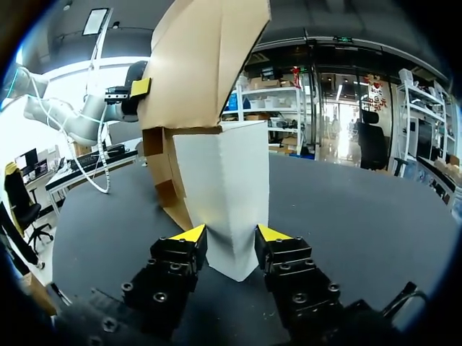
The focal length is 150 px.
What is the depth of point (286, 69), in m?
2.087
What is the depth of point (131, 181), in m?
0.391
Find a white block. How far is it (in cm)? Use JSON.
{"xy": [224, 181], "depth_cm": 7.8}
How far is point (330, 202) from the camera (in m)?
0.227
